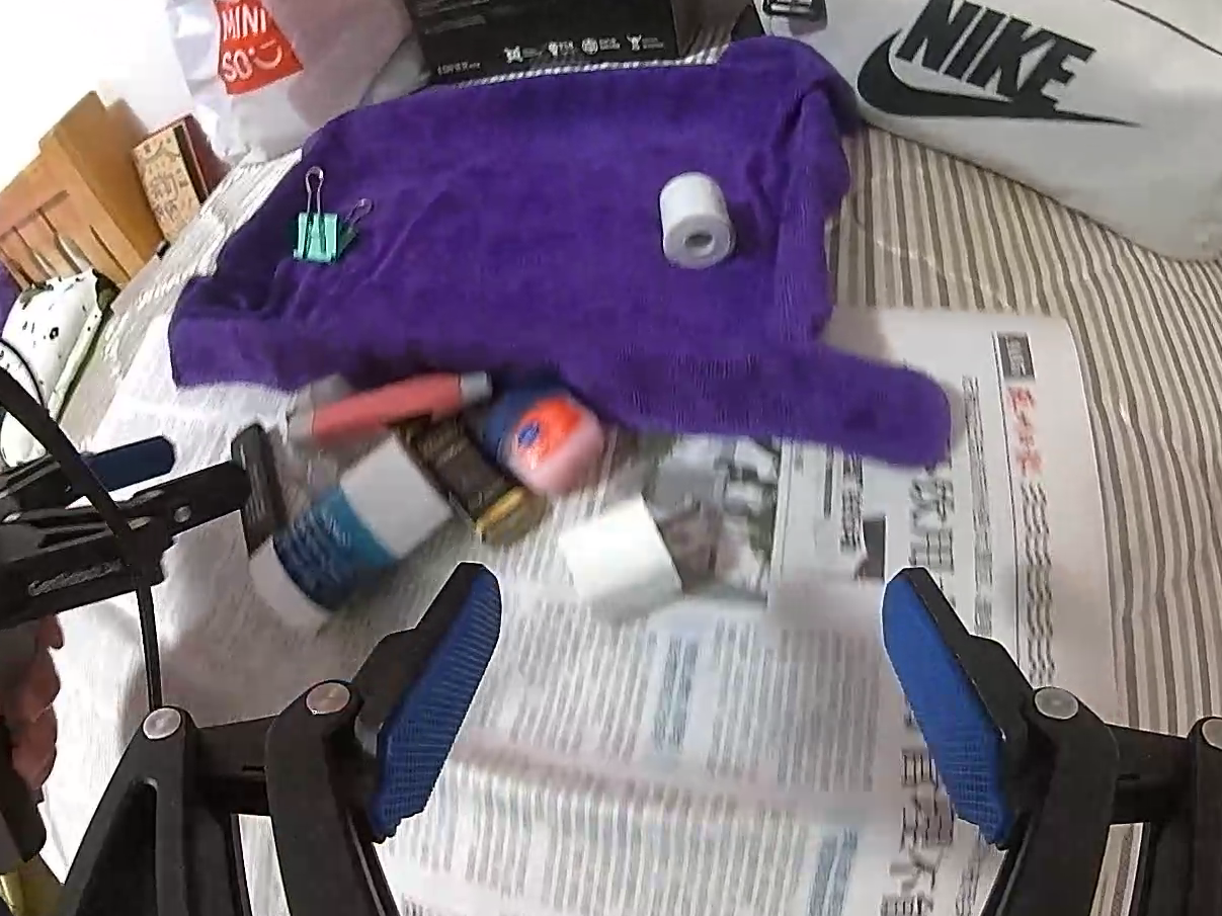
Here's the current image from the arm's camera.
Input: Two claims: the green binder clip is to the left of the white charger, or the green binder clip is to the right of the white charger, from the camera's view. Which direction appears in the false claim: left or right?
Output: right
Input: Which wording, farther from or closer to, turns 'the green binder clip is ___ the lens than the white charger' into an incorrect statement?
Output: closer to
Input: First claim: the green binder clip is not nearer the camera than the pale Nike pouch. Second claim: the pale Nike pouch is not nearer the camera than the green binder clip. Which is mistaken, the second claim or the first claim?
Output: the second claim
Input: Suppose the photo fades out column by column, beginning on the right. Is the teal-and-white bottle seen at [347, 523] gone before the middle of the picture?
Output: no
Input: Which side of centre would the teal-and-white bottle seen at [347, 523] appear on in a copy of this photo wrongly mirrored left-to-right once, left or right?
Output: right
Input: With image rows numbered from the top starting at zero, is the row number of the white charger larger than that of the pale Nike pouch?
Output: yes
